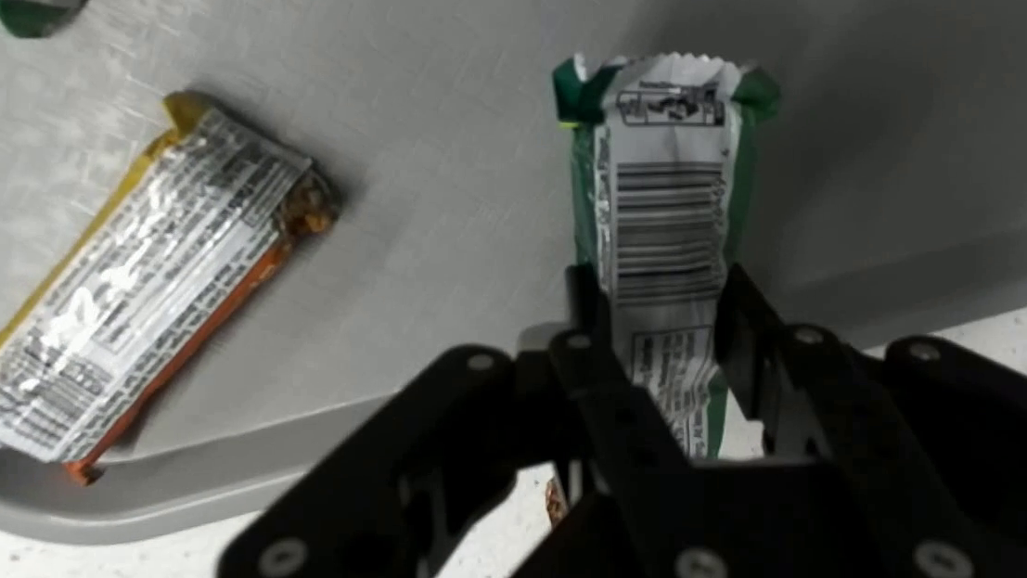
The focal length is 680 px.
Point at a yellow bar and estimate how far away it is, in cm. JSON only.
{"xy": [128, 301], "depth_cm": 17.3}
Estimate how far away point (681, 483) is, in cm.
8.2
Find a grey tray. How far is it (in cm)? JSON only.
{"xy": [453, 217], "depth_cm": 20.2}
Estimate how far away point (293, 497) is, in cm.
8.8
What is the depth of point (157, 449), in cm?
21.9
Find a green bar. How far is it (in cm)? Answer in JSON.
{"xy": [671, 189], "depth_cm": 14.4}
